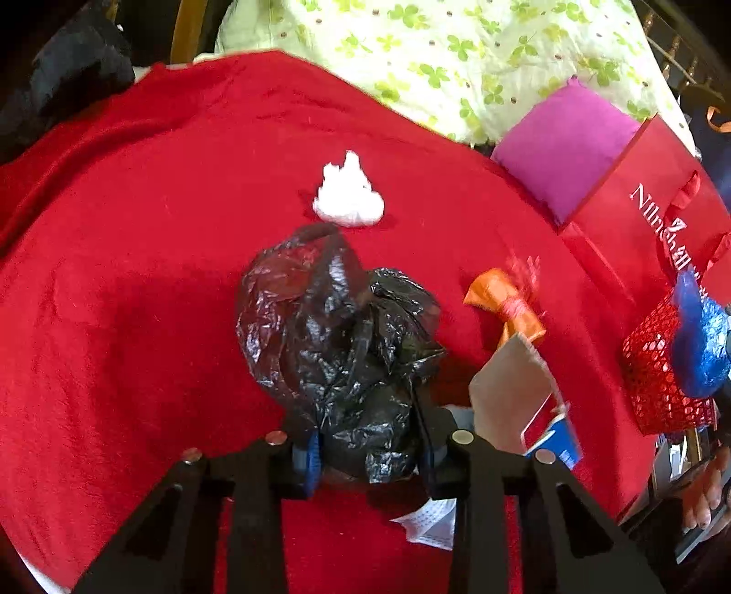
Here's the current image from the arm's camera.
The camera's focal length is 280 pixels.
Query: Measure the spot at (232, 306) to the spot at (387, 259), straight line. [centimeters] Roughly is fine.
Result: Somewhere around 12 centimeters.
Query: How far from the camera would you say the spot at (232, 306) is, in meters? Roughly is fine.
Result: Depth: 0.15 meters.
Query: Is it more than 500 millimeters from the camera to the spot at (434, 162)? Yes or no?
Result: No.
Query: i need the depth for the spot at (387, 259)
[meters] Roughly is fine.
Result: Estimated at 0.21 meters.
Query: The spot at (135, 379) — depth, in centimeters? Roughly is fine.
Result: It's roughly 11 centimeters from the lens.
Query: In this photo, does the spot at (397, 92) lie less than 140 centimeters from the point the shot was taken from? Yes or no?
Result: Yes.
